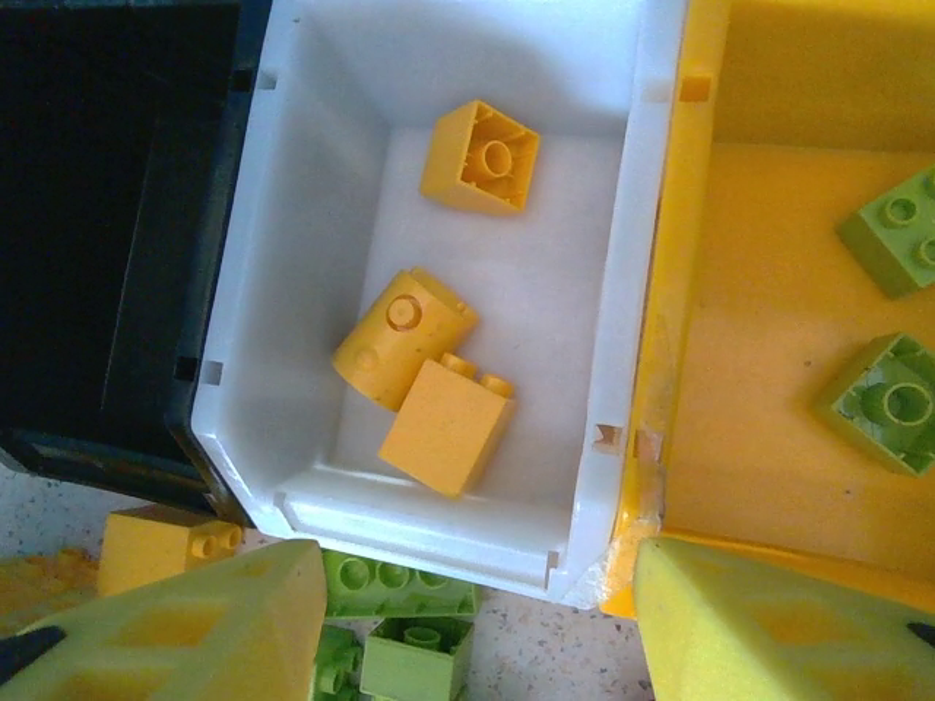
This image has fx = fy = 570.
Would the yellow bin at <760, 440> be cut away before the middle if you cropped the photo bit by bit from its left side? No.
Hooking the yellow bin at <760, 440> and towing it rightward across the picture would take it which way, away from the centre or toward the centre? Away from the centre.
